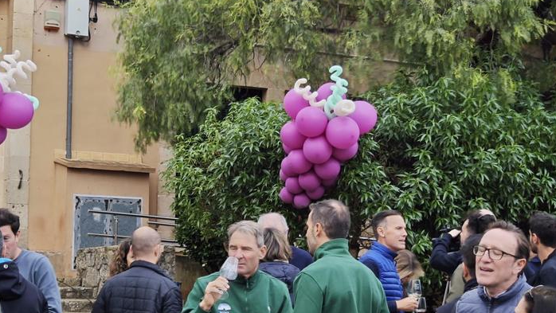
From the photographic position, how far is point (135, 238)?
19.6 ft

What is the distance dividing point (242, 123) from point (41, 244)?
589cm

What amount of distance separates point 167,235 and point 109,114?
2293mm

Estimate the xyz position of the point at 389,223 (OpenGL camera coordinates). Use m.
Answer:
(0.80, -0.48, -6.85)

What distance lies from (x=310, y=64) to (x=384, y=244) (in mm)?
5826

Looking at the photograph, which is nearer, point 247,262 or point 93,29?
point 247,262

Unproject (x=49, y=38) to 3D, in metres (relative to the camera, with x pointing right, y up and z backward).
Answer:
(-3.81, 1.97, -15.72)

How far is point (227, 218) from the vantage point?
11634 mm

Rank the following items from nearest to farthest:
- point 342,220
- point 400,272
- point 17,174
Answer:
point 342,220
point 400,272
point 17,174

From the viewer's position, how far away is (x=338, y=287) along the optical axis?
15.8ft

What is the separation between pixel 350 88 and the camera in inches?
477

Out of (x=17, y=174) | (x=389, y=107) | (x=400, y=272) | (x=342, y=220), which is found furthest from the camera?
(x=17, y=174)

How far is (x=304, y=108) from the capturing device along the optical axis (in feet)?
30.6

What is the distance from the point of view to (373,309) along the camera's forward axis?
5096 millimetres

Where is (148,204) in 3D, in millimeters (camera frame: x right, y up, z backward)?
(-2236, -825, -16275)

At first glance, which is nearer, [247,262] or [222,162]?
[247,262]

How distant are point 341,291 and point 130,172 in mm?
11524

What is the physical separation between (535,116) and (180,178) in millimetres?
4420

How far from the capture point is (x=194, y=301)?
519 centimetres

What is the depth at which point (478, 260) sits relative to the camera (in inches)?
176

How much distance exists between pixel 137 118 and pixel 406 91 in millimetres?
4045

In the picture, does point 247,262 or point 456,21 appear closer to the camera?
point 247,262

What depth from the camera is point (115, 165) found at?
15.8 meters
